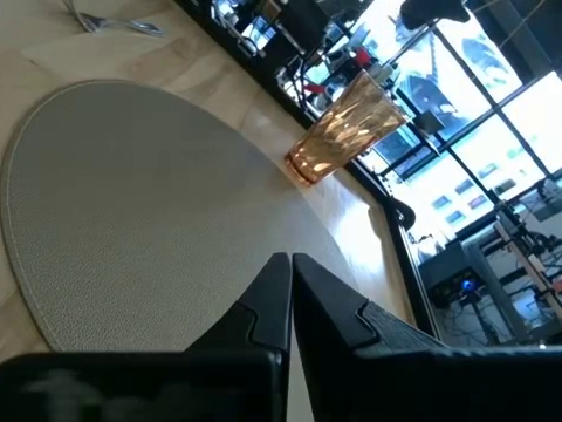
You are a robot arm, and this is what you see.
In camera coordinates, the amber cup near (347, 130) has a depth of 50.0 cm.
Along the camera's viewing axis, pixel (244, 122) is 52.8 cm out.
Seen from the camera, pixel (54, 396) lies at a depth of 3.3 cm.
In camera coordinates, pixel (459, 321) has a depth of 348.6 cm.
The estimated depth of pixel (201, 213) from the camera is 32.6 cm.
